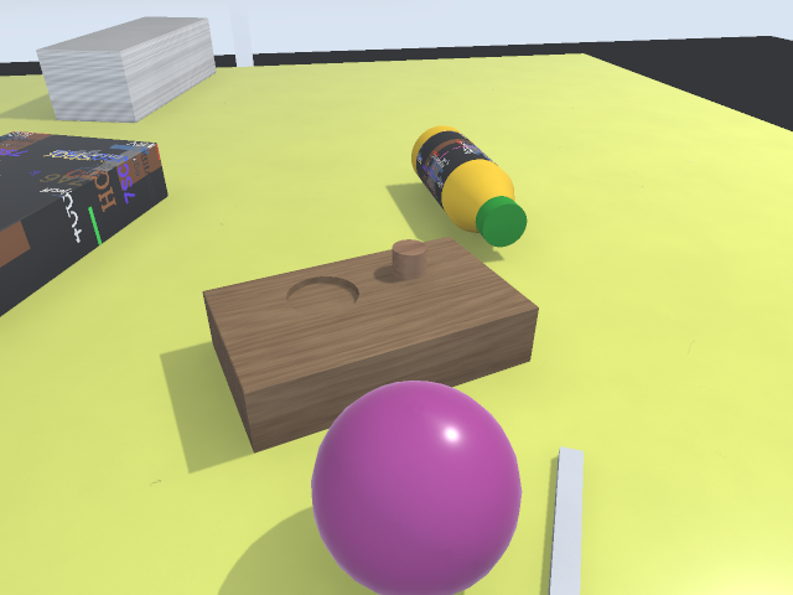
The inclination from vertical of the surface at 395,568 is 10 degrees.
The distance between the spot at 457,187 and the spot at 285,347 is 19.3 centimetres.
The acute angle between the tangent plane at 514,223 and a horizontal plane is 90 degrees.
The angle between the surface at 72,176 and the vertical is 90 degrees.
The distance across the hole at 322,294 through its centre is 3.5 centimetres.
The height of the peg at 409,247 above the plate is 1.4 centimetres.
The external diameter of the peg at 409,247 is 1.7 centimetres.
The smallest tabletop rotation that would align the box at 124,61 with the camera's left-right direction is 85 degrees.
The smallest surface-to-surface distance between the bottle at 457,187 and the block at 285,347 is 3.6 centimetres.
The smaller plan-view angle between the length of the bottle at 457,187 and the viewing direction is 14 degrees.
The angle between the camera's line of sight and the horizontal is 32 degrees.
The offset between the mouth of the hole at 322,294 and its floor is 0.4 centimetres.
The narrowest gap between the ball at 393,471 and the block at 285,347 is 3.5 centimetres.
